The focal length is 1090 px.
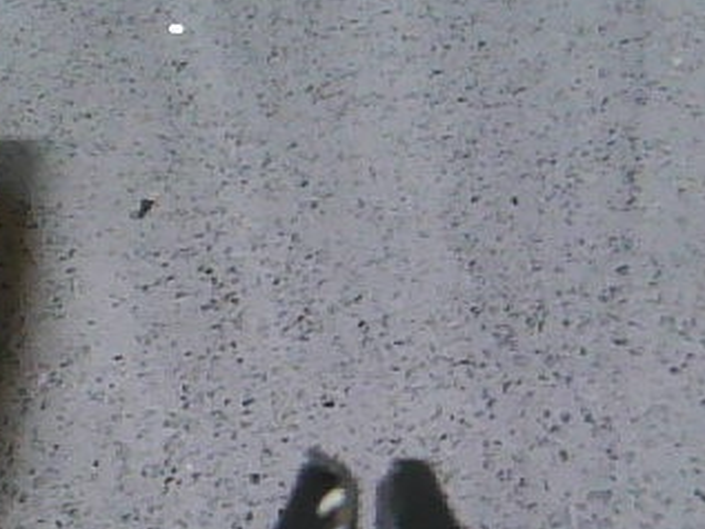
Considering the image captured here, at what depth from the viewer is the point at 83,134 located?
0.364 meters

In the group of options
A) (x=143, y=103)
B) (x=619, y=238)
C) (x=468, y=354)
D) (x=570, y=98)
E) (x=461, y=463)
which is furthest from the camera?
(x=143, y=103)

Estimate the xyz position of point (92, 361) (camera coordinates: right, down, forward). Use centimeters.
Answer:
(-7.0, 2.6, 29.3)

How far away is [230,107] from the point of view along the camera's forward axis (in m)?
0.365

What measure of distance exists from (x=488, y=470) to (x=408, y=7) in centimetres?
19.9

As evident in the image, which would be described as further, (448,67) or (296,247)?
(448,67)

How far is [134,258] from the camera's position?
0.319 meters

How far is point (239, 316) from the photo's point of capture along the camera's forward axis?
0.299 meters

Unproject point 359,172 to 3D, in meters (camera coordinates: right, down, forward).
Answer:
(0.002, -0.029, 0.335)

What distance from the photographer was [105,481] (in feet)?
0.872

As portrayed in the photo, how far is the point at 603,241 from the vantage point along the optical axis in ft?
0.991

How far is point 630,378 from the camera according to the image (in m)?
0.269

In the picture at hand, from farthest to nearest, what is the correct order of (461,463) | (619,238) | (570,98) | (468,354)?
1. (570,98)
2. (619,238)
3. (468,354)
4. (461,463)

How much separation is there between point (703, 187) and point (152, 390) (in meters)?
0.165

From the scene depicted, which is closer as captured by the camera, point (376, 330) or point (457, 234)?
point (376, 330)

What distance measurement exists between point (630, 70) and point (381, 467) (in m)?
0.170

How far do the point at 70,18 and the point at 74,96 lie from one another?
2.01 inches

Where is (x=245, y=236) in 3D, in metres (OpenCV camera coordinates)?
(-0.031, -0.008, 0.320)

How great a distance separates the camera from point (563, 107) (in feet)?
1.132

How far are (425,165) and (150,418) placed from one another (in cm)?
11.6

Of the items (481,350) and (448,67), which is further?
(448,67)

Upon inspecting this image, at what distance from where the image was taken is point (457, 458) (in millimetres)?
259

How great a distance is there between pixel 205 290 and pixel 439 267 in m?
0.066
